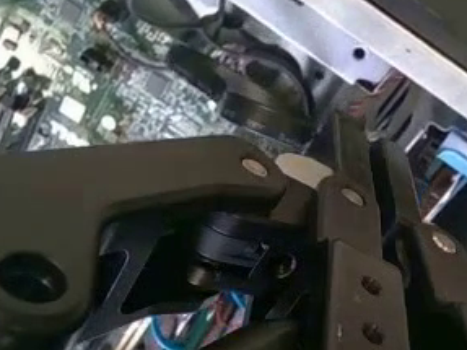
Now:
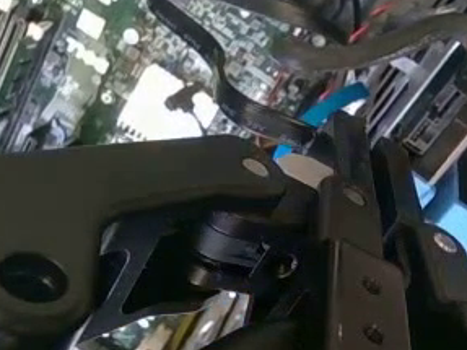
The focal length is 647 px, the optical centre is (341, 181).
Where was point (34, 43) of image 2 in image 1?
[19, 129]
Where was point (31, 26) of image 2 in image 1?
[16, 115]
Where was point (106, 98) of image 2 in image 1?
hidden
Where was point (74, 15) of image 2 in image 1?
[57, 101]
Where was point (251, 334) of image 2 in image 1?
on the gripper
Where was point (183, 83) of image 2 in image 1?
hidden
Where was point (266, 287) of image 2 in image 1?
on the gripper
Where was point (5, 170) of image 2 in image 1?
on the gripper
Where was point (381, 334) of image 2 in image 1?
on the gripper
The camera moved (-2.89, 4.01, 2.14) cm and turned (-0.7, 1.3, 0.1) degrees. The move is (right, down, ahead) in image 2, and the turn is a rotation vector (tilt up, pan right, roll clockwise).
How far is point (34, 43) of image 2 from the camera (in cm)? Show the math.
Match in image 1: (19, 129)
Lens distortion: small
Corrected for the turn = (19, 129) rotated by (0.7, -1.3, -0.1) degrees = (0, 121)
Shift in y = 121 - 43 = 78 px
Pixels from centre = 121 - 181 = -60 px
Depth = (focal length * move down - pixels from centre * move ahead) / shift = (647 * 4.01 - (-60) * 2.14) / 78 = (2594.47 - (-128.4)) / 78 = 2722.87 / 78 = 34.9 cm
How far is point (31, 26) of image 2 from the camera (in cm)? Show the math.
Match in image 1: (16, 115)
Lens distortion: small
Corrected for the turn = (16, 115) rotated by (0.7, -1.3, -0.1) degrees = (-3, 107)
Shift in y = 107 - 26 = 81 px
Pixels from centre = 107 - 181 = -74 px
Depth = (focal length * move down - pixels from centre * move ahead) / shift = (647 * 4.01 - (-74) * 2.14) / 81 = (2594.47 - (-158.36)) / 81 = 2752.83 / 81 = 34.0 cm
